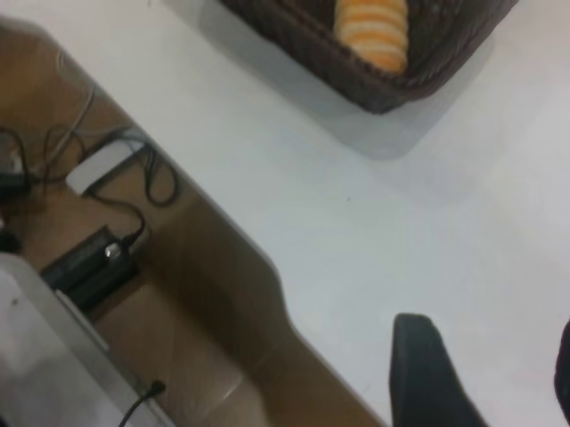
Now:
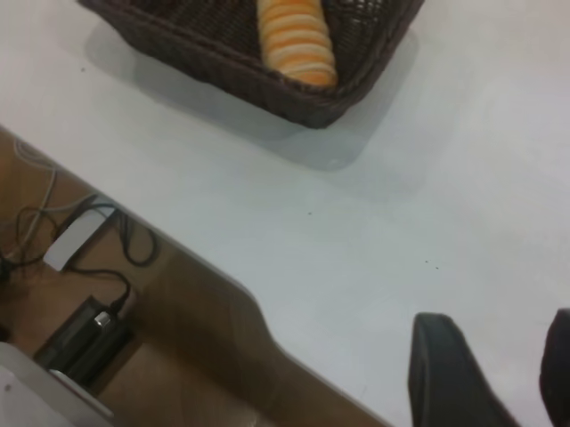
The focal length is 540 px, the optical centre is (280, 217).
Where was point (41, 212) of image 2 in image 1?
[71, 132]
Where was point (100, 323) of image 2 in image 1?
[109, 254]
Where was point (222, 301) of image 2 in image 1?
[231, 257]
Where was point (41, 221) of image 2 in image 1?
[70, 142]
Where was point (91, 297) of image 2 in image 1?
[105, 227]
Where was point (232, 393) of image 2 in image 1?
[224, 348]
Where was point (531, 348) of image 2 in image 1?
[543, 380]
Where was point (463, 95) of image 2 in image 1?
[531, 109]
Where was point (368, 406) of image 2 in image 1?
[368, 403]
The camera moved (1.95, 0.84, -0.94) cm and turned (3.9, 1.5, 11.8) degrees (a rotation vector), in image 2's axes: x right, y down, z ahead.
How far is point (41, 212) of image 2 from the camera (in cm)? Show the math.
Match in image 1: (71, 132)
Lens distortion: small
With the camera's turn undone = (71, 132) rotated by (-3.9, -1.5, -11.8) degrees = (47, 214)
Parallax in x = 47 - 41 = 6 px, too small to triangulate
Estimated depth ≈ 140.1 cm
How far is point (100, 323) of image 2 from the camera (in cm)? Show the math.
Match in image 1: (109, 254)
Lens distortion: small
With the camera's turn undone = (109, 254) rotated by (-3.9, -1.5, -11.8) degrees = (107, 328)
Parallax in x = 107 - 100 = 7 px, too small to triangulate
Estimated depth ≈ 121.7 cm
